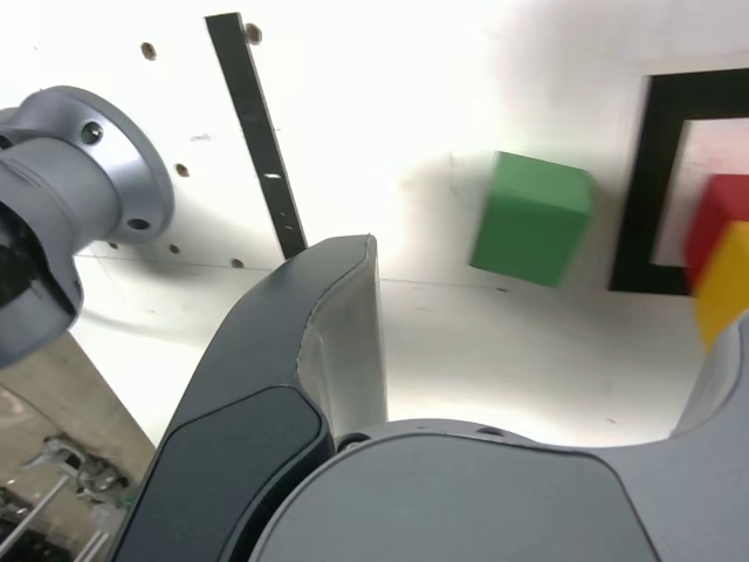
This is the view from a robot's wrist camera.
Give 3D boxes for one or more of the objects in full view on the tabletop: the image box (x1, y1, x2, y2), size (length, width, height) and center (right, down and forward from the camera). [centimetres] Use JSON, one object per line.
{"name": "green cube", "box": [470, 153, 592, 286], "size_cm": [3.9, 3.8, 4.1], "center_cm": [6.9, -3.0, 20.4]}

